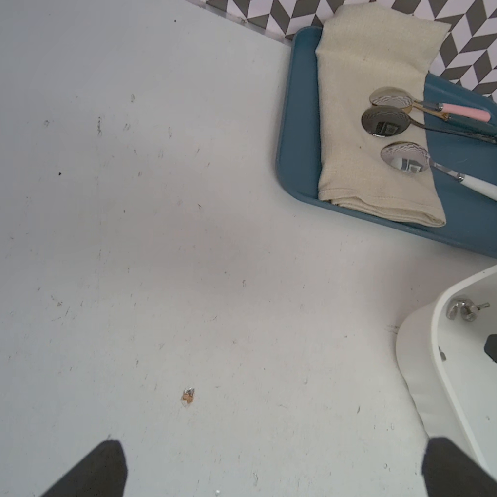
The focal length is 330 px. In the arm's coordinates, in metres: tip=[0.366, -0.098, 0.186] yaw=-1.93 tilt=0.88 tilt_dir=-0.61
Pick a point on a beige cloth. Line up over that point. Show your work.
Beige cloth: pixel (378, 47)
Spot straight below the gripper: (182, 406)
Gap right in the picture ≈ 0.200 m
Gap up in the picture ≈ 0.363 m
Picture right, in the arm's axes = (cos(yaw), sin(yaw)) = (cos(-1.93), sin(-1.93)) = (-0.352, -0.936)
Picture up, in the arm's axes = (-sin(yaw), cos(yaw)) = (0.936, -0.352)
Move = gap right · picture right + gap up · picture up = 0.200 · (-0.352, -0.936) + 0.363 · (0.936, -0.352) = (0.269, -0.315) m
Goal = tip + move = (0.366, -0.098) + (0.269, -0.315) = (0.635, -0.413) m
Length of the move = √(0.269² + (-0.315)²) = 0.414 m
Lined up before moving (within 0.02 m)? 0.414 ≥ 0.02, so no
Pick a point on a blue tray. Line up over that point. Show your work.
Blue tray: pixel (486, 227)
Spot straight below the gripper: (182, 406)
Gap right in the picture ≈ 0.346 m
Gap up in the picture ≈ 0.179 m
Picture right, in the arm's axes = (cos(yaw), sin(yaw)) = (cos(-1.93), sin(-1.93)) = (-0.352, -0.936)
Picture up, in the arm's axes = (-sin(yaw), cos(yaw)) = (0.936, -0.352)
Move = gap right · picture right + gap up · picture up = 0.346 · (-0.352, -0.936) + 0.179 · (0.936, -0.352) = (0.046, -0.387) m
Goal = tip + move = (0.366, -0.098) + (0.046, -0.387) = (0.412, -0.485) m
Length of the move = √(0.046² + (-0.387)²) = 0.390 m
Lined up before moving (within 0.02 m)? 0.390 ≥ 0.02, so no
